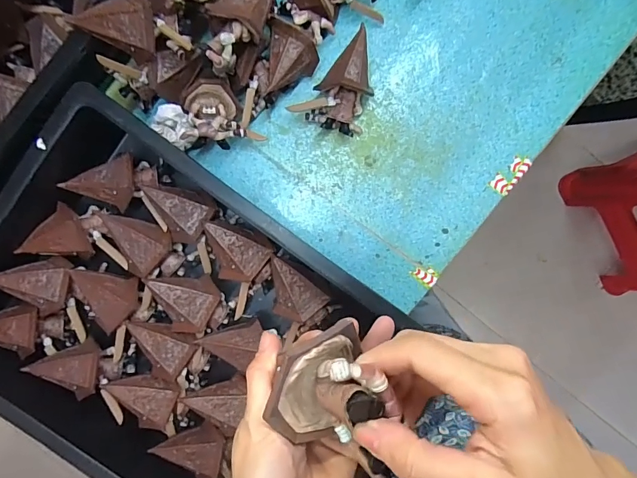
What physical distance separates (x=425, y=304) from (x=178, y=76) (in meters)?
0.62

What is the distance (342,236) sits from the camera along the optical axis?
46.9cm

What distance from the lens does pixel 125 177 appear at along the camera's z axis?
39.9cm

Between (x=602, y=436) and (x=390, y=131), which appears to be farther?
(x=602, y=436)

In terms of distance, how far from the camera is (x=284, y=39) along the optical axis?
0.40 metres

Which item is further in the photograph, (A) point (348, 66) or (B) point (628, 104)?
(B) point (628, 104)

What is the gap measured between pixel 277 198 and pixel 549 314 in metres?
1.11

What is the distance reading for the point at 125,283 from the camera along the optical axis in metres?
0.42

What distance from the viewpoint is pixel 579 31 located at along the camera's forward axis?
45.0 cm

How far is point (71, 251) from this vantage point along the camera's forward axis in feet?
1.38

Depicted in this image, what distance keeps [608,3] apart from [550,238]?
86.5 centimetres

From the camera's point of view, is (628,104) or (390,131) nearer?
(390,131)

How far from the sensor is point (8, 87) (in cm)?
42.3

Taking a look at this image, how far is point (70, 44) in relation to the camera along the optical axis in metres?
0.39

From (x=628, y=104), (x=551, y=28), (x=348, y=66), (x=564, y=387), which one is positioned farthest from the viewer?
(x=564, y=387)

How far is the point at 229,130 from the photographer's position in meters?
0.42

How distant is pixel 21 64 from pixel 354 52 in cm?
37.5

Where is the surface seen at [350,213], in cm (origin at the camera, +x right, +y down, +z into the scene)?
(3.8, -3.0, 46.7)

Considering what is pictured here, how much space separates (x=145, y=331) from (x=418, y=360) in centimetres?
33.3

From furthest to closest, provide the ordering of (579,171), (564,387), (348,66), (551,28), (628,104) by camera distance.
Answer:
(564,387), (579,171), (628,104), (551,28), (348,66)

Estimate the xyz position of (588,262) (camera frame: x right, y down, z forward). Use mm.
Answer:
(801, 68, 1169)

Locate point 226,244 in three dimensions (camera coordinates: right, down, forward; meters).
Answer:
(-0.095, 0.005, 0.405)

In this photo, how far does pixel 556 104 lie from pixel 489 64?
0.09m
